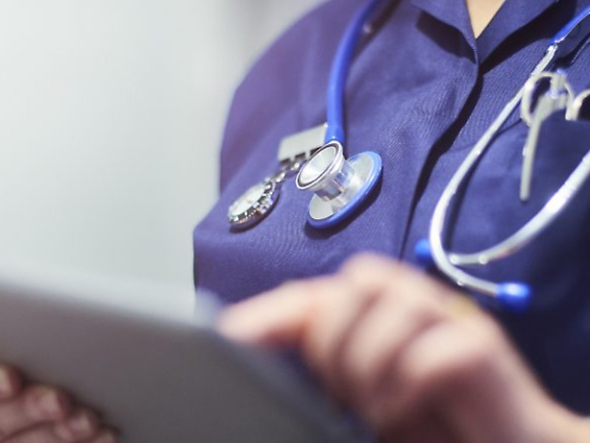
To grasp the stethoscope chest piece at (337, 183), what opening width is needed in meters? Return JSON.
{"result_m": 0.043}
